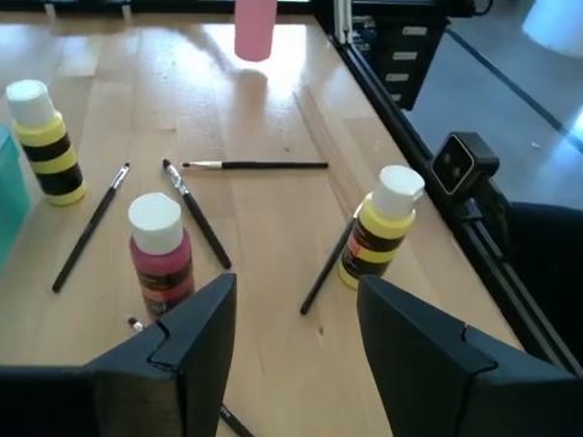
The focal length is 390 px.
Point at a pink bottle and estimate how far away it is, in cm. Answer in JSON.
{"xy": [255, 29], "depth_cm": 48.8}
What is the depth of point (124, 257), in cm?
30.1
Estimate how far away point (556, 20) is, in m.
2.700
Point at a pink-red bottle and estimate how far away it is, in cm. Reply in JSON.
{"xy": [159, 248], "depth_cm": 20.6}
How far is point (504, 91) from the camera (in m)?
2.310
